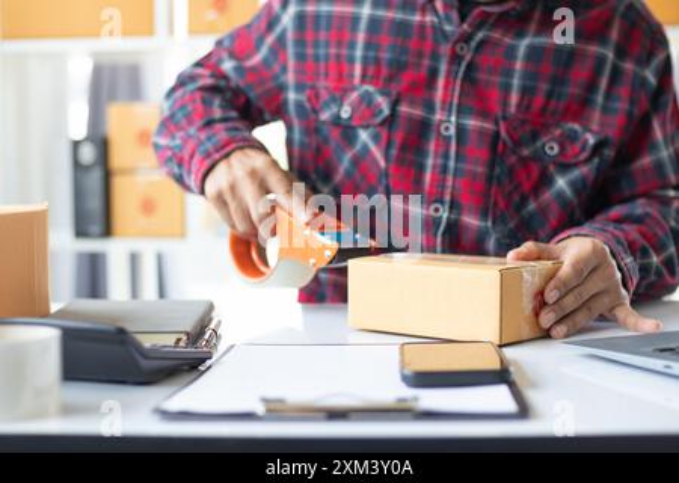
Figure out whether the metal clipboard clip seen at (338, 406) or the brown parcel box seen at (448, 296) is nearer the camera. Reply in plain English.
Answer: In the comparison between the brown parcel box seen at (448, 296) and the metal clipboard clip seen at (338, 406), the closer to the camera is the metal clipboard clip.
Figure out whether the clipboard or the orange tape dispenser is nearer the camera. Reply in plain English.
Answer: In the comparison between the orange tape dispenser and the clipboard, the closer to the camera is the clipboard.
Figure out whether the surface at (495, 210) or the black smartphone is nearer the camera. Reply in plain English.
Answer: In the comparison between the black smartphone and the surface at (495, 210), the closer to the camera is the black smartphone.
